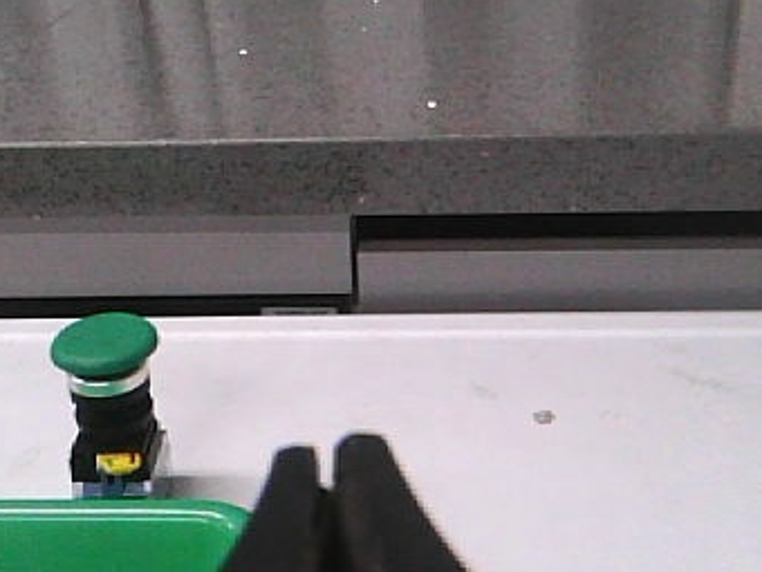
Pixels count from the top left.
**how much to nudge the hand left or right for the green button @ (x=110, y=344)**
Looks like 80 millimeters left.

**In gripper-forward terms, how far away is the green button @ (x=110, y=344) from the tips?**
Roughly 257 millimeters.

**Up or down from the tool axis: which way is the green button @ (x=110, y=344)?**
It's down.

